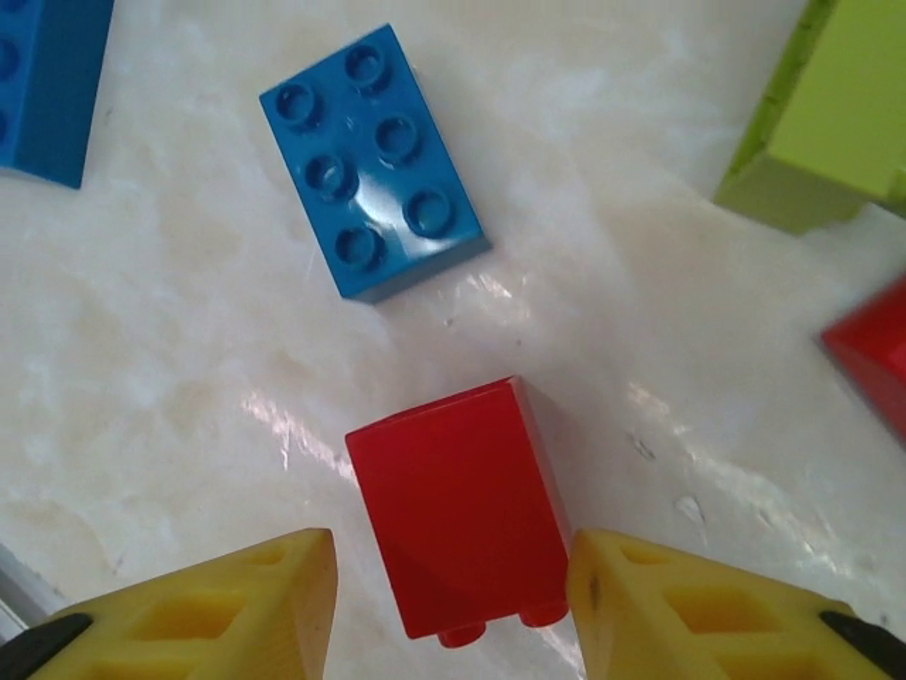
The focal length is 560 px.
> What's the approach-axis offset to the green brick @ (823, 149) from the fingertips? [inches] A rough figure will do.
Roughly 1 inch.
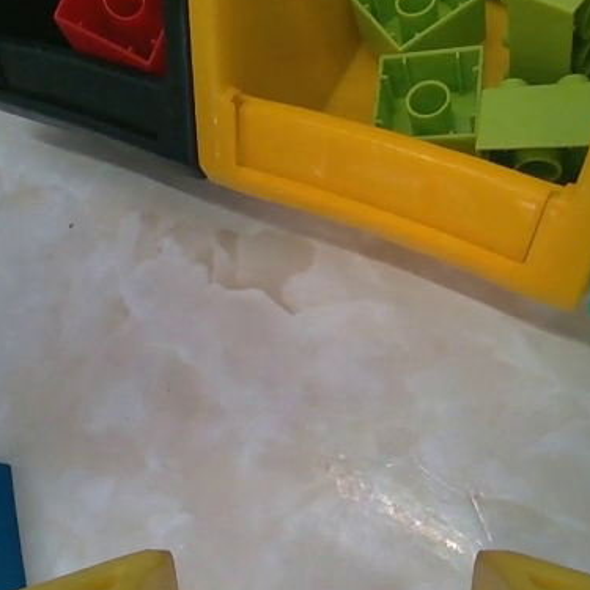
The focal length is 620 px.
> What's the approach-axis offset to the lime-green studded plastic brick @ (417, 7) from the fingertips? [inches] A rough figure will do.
Roughly 6 inches.
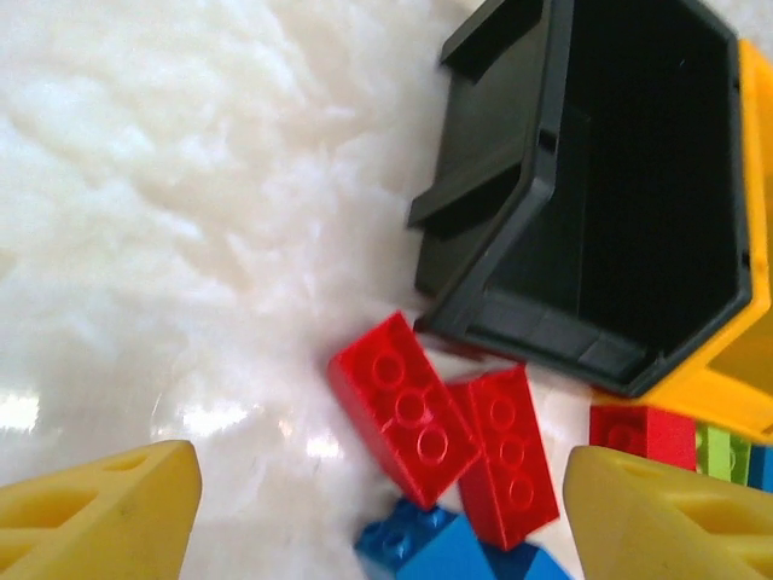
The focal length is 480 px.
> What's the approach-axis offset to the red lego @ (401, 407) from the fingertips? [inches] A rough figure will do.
Roughly 3 inches.
